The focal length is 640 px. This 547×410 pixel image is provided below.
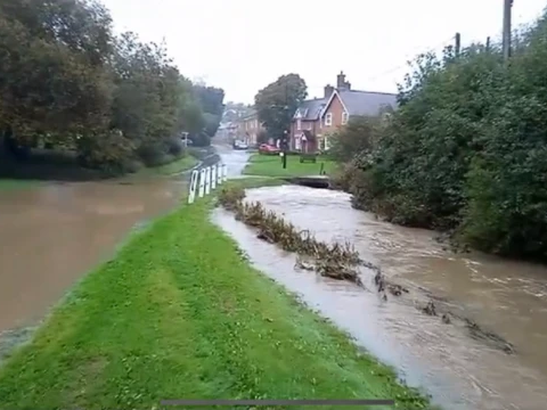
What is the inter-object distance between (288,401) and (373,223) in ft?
46.9

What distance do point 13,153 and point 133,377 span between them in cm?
3073

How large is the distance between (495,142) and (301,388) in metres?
9.77

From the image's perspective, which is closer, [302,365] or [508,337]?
[302,365]

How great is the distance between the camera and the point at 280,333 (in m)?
6.64

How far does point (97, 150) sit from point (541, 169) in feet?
79.0

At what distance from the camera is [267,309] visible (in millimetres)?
7797

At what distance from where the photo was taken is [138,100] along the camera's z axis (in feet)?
112

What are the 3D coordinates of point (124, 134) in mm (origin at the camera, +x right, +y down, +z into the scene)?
(-8009, -3775, 34575)

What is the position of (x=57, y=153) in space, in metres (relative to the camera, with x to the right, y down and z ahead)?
(-12.02, -2.89, 35.75)

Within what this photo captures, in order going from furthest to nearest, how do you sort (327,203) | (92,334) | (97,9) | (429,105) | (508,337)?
1. (97,9)
2. (327,203)
3. (429,105)
4. (508,337)
5. (92,334)

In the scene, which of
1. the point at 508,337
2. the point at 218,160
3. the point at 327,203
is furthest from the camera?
the point at 218,160

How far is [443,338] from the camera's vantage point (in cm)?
759

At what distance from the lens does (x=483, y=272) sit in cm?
1181

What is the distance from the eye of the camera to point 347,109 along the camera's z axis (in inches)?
2242

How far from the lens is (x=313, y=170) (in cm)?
4317

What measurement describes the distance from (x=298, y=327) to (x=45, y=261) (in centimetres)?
581

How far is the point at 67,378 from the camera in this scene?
5259 mm

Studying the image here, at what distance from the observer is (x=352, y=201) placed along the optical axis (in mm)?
23828

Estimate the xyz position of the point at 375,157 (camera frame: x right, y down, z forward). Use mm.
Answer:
(3396, -1574, 21326)

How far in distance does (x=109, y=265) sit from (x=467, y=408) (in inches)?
254

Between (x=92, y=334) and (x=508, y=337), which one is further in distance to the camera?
(x=508, y=337)

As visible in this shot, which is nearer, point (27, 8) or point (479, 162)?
point (479, 162)
